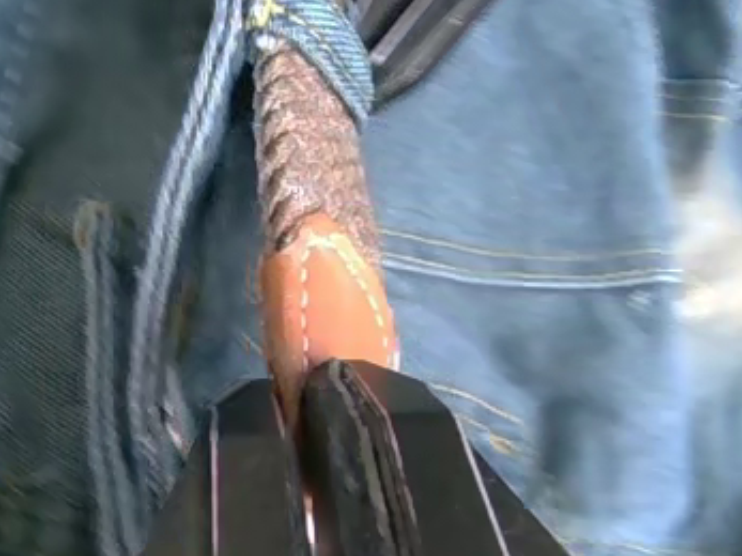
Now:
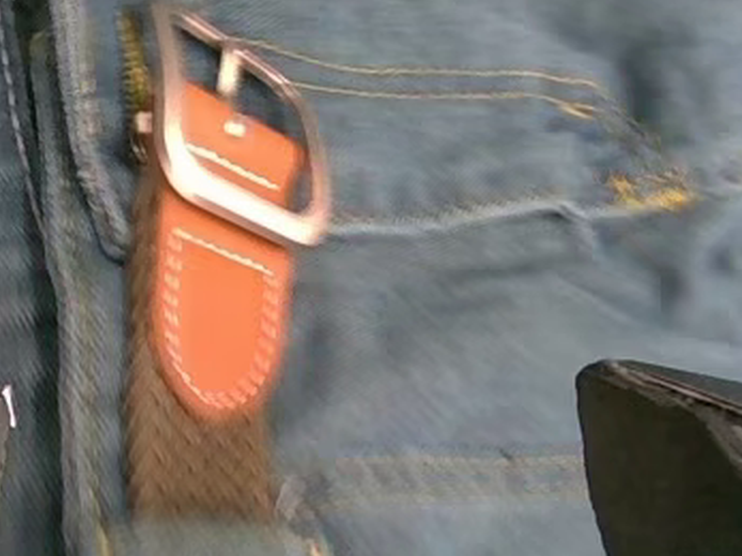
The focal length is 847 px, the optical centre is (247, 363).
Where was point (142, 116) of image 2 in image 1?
moved
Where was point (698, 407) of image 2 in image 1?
on the gripper
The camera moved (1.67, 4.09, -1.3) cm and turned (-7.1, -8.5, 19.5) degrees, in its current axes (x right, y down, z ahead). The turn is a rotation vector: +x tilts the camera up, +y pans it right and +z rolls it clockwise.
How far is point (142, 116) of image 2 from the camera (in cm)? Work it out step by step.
In image 1: it moved, so can't triangulate
Depth by eye ≈ 13.4 cm
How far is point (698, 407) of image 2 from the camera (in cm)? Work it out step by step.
In image 1: it moves with the camera, so can't triangulate
Depth by eye ≈ 7.8 cm
